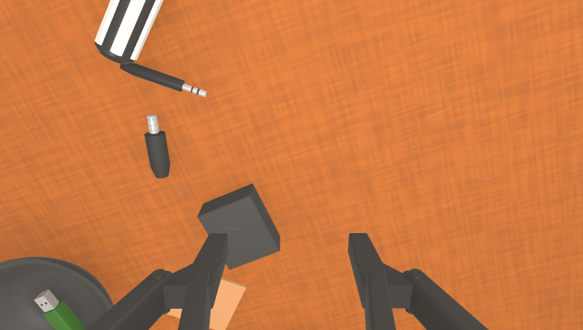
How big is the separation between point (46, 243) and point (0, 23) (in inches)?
5.49

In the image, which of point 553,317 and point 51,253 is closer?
point 51,253

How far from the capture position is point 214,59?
0.205m

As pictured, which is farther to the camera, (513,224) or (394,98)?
(513,224)

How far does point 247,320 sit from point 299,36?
0.205 m

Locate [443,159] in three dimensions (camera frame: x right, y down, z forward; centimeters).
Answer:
(9.5, -0.3, 22.8)

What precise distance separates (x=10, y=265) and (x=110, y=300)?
2.58 inches

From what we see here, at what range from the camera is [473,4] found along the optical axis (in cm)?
19.5

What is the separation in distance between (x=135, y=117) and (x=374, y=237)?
0.171m

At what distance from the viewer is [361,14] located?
0.646 feet

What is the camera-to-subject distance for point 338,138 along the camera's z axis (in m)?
0.222

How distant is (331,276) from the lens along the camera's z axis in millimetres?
259

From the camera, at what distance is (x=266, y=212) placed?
9.30 inches

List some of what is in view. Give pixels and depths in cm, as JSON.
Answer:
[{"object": "block", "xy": [241, 225], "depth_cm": 22.3}, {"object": "plug", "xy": [157, 148], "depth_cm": 21.2}, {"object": "bowl", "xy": [41, 280], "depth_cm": 25.4}]

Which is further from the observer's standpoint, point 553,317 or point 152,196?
point 553,317

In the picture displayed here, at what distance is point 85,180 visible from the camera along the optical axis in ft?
0.758

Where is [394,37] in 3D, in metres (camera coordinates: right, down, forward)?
(0.057, -0.071, 0.201)

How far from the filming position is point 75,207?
0.238 m
